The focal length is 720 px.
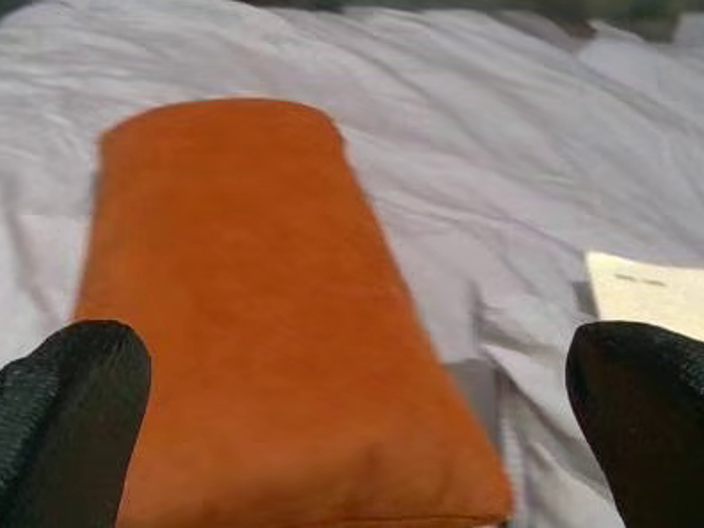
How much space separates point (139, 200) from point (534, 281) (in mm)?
320

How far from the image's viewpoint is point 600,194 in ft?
2.395

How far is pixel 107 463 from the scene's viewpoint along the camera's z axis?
83 millimetres

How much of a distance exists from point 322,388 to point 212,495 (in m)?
0.074

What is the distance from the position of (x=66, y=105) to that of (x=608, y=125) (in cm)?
63.7

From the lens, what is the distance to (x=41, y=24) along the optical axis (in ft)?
3.596

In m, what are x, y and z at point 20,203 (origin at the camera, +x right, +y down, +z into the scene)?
(-0.314, -0.057, 0.676)

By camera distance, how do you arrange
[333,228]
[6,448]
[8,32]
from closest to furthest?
[6,448], [333,228], [8,32]

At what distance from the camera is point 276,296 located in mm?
403

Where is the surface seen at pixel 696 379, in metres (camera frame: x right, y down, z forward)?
(0.036, 0.012, 0.077)

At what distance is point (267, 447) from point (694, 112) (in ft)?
2.436

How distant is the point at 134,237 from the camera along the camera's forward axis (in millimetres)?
471

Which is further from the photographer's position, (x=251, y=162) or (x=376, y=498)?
(x=251, y=162)

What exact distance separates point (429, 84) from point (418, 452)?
26.64 inches

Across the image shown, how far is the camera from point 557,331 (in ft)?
1.488

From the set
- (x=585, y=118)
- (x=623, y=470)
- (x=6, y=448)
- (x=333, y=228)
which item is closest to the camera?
(x=6, y=448)

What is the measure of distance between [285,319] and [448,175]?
411 millimetres

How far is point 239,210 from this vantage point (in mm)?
475

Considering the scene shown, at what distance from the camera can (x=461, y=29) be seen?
108.5 centimetres

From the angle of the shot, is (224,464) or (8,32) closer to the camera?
(224,464)

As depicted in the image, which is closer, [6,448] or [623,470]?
[6,448]

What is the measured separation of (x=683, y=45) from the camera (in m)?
1.033

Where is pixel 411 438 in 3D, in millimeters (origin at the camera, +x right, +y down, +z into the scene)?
(28, 84, 346)
